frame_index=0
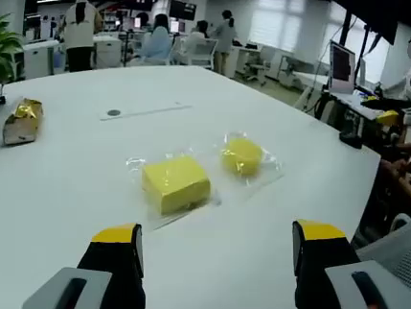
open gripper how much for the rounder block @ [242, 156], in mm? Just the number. 79
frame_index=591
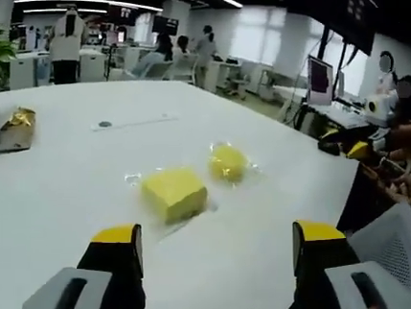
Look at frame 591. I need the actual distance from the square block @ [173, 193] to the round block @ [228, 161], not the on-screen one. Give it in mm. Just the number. 156
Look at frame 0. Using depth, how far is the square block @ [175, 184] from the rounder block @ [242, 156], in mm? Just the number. 148
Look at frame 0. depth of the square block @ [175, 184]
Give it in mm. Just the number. 274
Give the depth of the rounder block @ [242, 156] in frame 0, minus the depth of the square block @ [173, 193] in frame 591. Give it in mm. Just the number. 86
